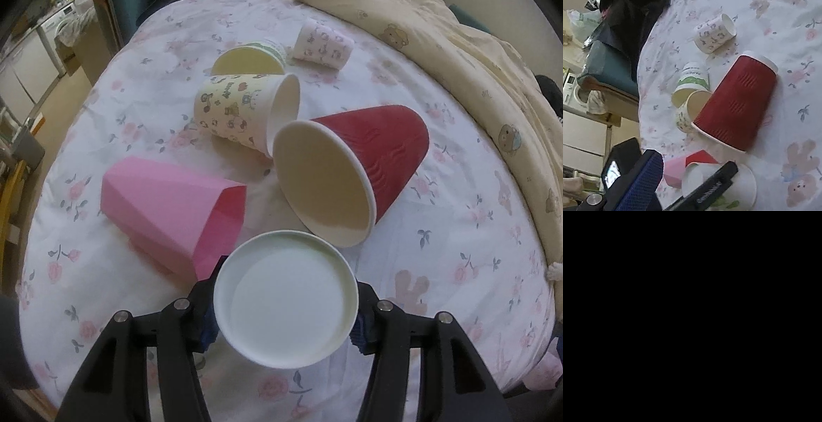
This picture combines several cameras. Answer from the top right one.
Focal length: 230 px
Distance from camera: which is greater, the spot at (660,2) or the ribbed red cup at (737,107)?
the spot at (660,2)
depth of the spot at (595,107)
41.5 inches
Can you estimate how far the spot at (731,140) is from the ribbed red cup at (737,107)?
1.7 inches
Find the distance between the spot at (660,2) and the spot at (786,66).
34.9 inches
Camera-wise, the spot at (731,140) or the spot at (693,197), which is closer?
the spot at (693,197)
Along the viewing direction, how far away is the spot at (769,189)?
10.5 inches
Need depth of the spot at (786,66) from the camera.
12.2 inches
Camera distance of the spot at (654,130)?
22.4 inches
